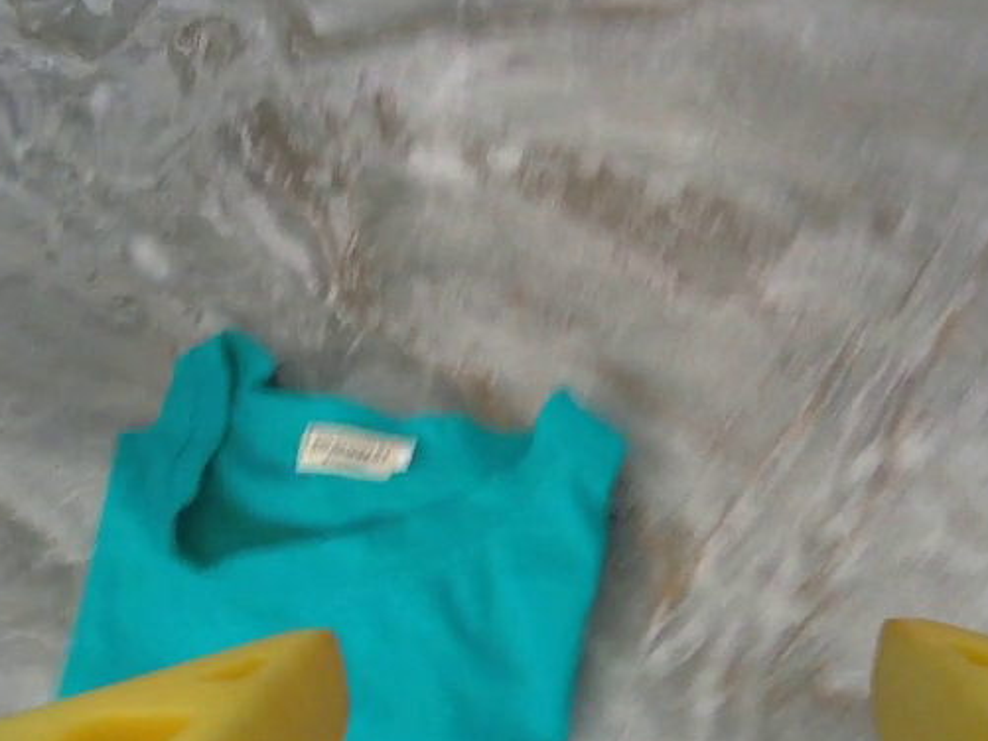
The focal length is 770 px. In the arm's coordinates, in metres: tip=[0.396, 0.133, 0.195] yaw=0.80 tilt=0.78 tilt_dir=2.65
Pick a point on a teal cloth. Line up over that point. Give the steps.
Teal cloth: at (452, 572)
Spot straight below the gripper: (755, 627)
Offset right in the picture ≈ -0.097 m
Offset up in the picture ≈ 0.020 m
Picture right, in the arm's axes = (cos(yaw), sin(yaw)) = (cos(0.80), sin(0.80)) = (0.697, 0.717)
Picture up, in the arm's axes = (-sin(yaw), cos(yaw)) = (-0.717, 0.697)
Move = offset right * picture right + offset up * picture up = -0.097 * (0.697, 0.717) + 0.020 * (-0.717, 0.697) = (-0.082, -0.056) m
New position = tip + move = (0.396, 0.133) + (-0.082, -0.056) = (0.314, 0.077) m
Distance to move = sqrt((-0.082)^2 + (-0.056)^2) = 0.099 m
Already lined up (within 0.02 m)? 0.099 >= 0.02, so no
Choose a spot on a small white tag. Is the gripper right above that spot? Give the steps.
Small white tag: at (334, 450)
Spot straight below the gripper: (755, 627)
Offset right in the picture ≈ -0.144 m
Offset up in the picture ≈ 0.065 m
Picture right, in the arm's axes = (cos(yaw), sin(yaw)) = (cos(0.80), sin(0.80)) = (0.697, 0.717)
Picture up, in the arm's axes = (-sin(yaw), cos(yaw)) = (-0.717, 0.697)
Move = offset right * picture right + offset up * picture up = -0.144 * (0.697, 0.717) + 0.065 * (-0.717, 0.697) = (-0.147, -0.058) m
New position = tip + move = (0.396, 0.133) + (-0.147, -0.058) = (0.249, 0.075) m
Distance to move = sqrt((-0.147)^2 + (-0.058)^2) = 0.158 m
Lined up (within 0.02 m)? 0.158 >= 0.02, so no
